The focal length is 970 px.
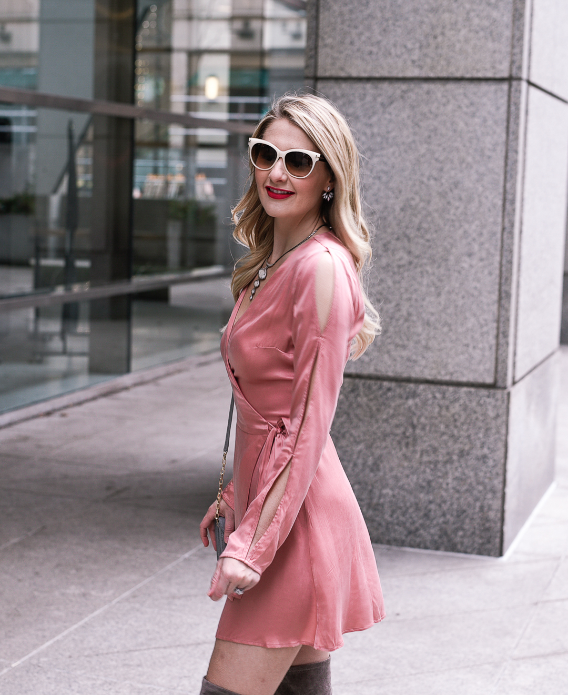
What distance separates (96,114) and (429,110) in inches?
227

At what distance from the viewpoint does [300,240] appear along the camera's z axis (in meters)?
2.42

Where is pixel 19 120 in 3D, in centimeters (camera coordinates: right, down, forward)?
(-238, -204, 873)

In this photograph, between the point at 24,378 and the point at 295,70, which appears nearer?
the point at 24,378

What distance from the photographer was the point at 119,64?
34.6 feet

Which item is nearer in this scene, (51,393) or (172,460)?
(172,460)

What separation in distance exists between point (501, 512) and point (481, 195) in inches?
67.3

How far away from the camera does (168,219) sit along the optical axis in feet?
39.4

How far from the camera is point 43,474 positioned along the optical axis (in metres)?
6.88

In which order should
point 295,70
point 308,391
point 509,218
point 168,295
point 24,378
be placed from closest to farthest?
point 308,391 < point 509,218 < point 24,378 < point 168,295 < point 295,70

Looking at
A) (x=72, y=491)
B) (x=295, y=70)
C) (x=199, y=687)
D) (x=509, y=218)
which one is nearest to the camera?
(x=199, y=687)

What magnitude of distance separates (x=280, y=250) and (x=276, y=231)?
5 cm

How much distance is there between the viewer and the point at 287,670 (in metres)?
2.43

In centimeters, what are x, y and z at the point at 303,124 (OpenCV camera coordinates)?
(5, -53, 231)

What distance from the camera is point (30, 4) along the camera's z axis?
8984 mm

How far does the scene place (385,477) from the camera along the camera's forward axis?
17.7ft

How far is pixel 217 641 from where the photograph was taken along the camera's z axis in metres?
2.35

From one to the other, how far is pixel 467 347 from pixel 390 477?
0.84 meters

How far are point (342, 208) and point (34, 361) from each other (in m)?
7.45

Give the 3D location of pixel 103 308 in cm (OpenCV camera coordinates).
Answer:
(-194, -42, 1040)

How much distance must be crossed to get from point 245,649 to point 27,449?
225 inches

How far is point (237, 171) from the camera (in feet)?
46.7

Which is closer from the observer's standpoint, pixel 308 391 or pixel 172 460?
pixel 308 391
